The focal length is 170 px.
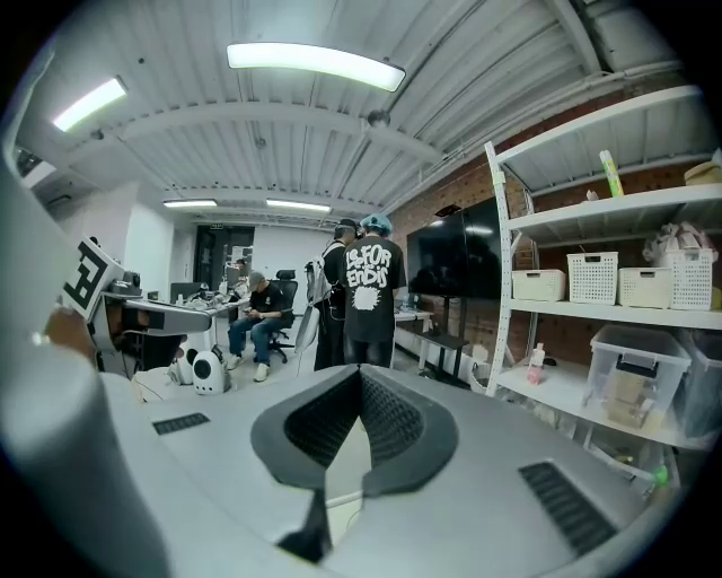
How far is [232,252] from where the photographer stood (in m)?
4.186

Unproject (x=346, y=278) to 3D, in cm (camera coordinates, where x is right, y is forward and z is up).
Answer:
(-12.3, 116.8, 7.3)

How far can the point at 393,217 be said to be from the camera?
318.7 cm

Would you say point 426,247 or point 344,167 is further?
point 344,167

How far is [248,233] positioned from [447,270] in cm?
515.2

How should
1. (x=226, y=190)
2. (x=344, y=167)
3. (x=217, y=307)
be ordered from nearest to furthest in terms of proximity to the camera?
(x=217, y=307) < (x=344, y=167) < (x=226, y=190)

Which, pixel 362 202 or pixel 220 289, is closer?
pixel 220 289

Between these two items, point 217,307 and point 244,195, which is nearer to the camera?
point 217,307

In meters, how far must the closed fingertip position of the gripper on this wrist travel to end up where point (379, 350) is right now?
1.056

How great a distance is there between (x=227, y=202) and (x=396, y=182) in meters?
3.853

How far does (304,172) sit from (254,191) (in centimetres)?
126.0

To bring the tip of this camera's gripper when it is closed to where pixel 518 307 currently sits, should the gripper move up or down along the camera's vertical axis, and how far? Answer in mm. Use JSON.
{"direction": "down", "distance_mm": 44}

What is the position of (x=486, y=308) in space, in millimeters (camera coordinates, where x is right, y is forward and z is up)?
(1221, 1491, -199)

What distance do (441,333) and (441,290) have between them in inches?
17.87

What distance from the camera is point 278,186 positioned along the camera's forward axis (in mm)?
2892

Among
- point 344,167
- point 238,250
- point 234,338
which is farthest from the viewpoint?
point 238,250

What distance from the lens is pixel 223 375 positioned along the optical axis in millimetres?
1235

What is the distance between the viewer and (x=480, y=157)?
1377mm

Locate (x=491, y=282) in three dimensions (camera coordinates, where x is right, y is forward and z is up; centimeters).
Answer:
(86.4, 101.0, 4.2)

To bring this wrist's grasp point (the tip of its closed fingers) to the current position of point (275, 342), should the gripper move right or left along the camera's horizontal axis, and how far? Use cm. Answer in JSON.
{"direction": "left", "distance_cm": 133.5}

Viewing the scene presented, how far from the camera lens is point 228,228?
405.5 centimetres

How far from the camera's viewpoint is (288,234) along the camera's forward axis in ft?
14.628

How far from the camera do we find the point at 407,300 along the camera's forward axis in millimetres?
2083

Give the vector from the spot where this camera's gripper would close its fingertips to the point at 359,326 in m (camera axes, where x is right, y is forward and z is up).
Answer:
(-0.028, 0.991, -0.195)

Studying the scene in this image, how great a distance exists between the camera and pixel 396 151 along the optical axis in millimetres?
2006

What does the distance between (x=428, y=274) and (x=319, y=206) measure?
2.510 meters

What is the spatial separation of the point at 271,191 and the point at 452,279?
12.039 ft
